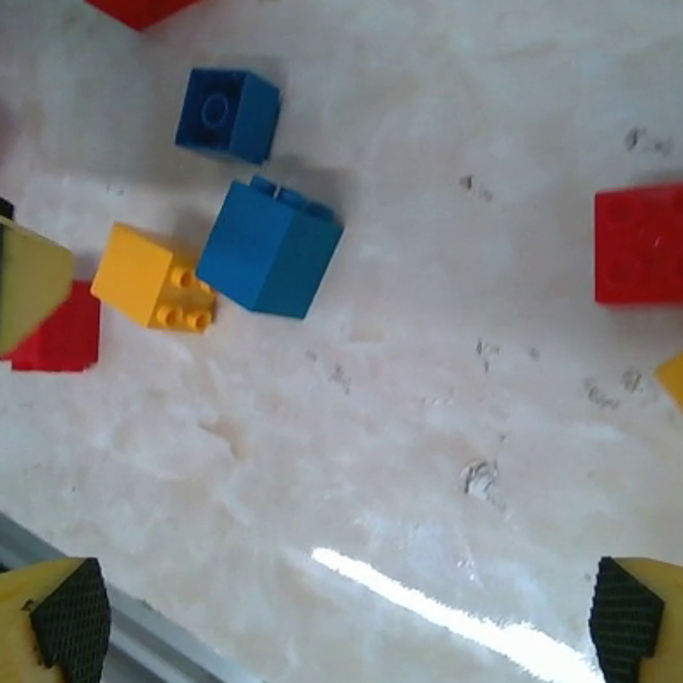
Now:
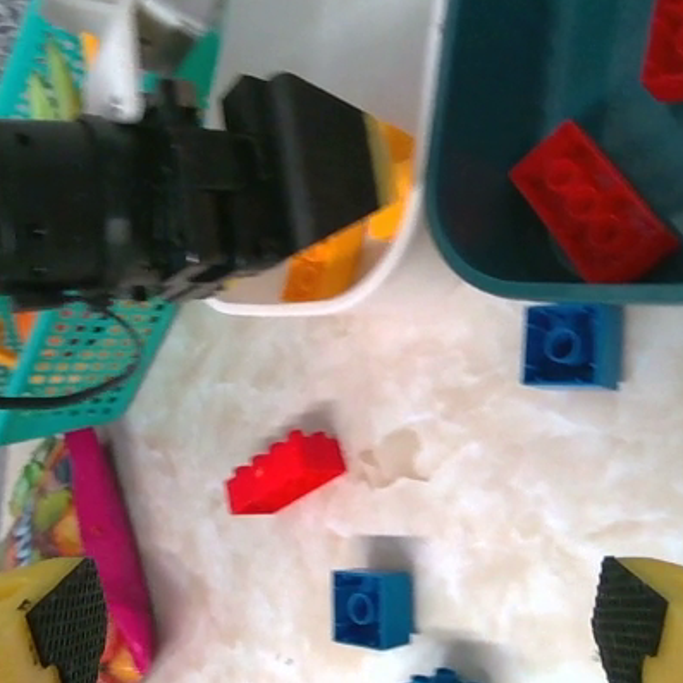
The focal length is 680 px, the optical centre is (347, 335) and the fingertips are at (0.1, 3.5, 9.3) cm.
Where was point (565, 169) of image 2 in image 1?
out of view
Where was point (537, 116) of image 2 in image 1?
out of view
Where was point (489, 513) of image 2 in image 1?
[391, 29]
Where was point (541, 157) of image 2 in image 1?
out of view
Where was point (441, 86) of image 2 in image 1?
out of view
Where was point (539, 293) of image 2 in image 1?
out of view
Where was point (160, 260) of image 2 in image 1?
out of view
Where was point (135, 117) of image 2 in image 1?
out of view
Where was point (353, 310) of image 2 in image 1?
out of view
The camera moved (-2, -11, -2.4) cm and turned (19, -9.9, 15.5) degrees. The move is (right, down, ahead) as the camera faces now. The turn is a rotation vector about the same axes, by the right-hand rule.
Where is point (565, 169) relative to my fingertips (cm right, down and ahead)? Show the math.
In image 1: out of view, so can't triangulate
Depth by eye ≈ 26.5 cm
Right of the camera = (x - centre x) · depth / focal length = (565 - 347) · 26.5 / 680 = 8.5 cm
Down from the camera = (y - centre y) · depth / focal length = (169 - 335) · 26.5 / 680 = -6.5 cm
Offset = (right, down, depth) - fingertips = (8.5, -6.5, 26.5) - (0.1, 3.5, 9.3) = (8.4, -10.0, 17.2) cm
Between the fingers? no
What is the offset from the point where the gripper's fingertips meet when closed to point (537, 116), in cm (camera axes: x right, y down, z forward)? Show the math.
In image 1: out of view, so can't triangulate
Depth by eye ≈ 29.1 cm
Right of the camera = (x - centre x) · depth / focal length = (537 - 347) · 29.1 / 680 = 8.1 cm
Down from the camera = (y - centre y) · depth / focal length = (116 - 335) · 29.1 / 680 = -9.4 cm
Offset = (right, down, depth) - fingertips = (8.1, -9.4, 29.1) - (0.1, 3.5, 9.3) = (8.0, -12.9, 19.8) cm
Between the fingers? no
